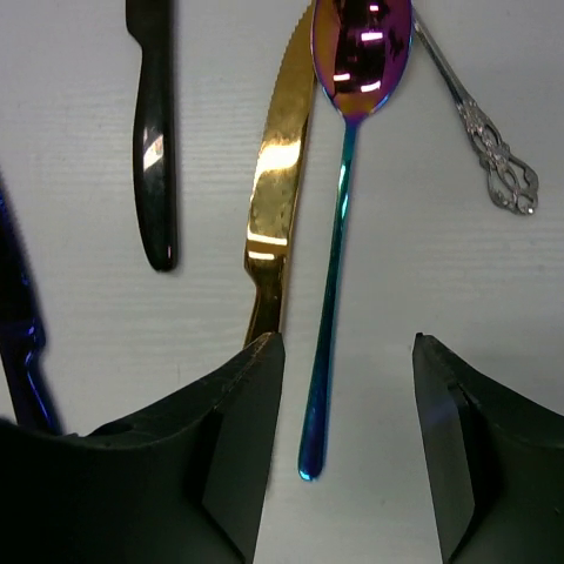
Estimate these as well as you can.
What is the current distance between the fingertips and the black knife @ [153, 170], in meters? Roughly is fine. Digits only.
0.11
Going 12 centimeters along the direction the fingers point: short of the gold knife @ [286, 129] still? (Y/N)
N.
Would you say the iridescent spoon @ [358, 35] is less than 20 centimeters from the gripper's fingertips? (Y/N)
Y.
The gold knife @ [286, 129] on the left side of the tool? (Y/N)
Y.
